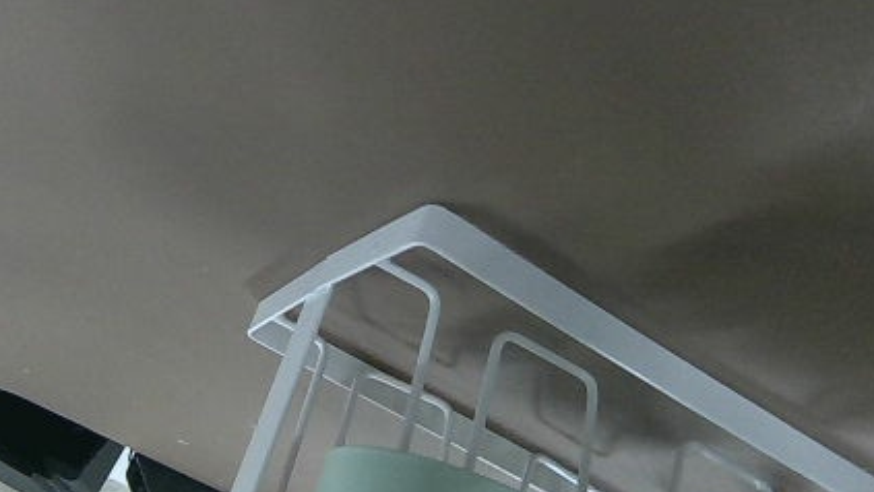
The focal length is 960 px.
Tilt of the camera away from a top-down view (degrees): 60
